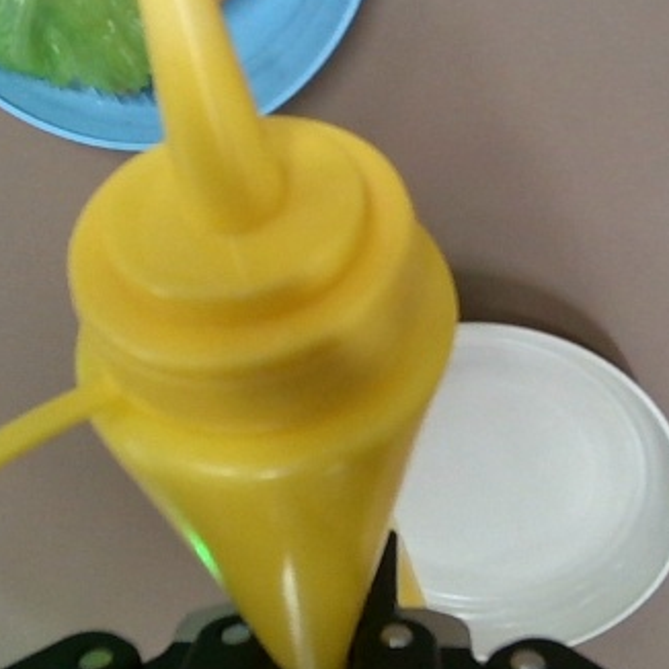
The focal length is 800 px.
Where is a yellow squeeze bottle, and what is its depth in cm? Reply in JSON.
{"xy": [261, 284], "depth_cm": 8.1}
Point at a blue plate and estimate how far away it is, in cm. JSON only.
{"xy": [290, 19], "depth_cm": 30.4}
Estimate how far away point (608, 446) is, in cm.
37.5
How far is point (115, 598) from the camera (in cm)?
45.6
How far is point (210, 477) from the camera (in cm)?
8.8
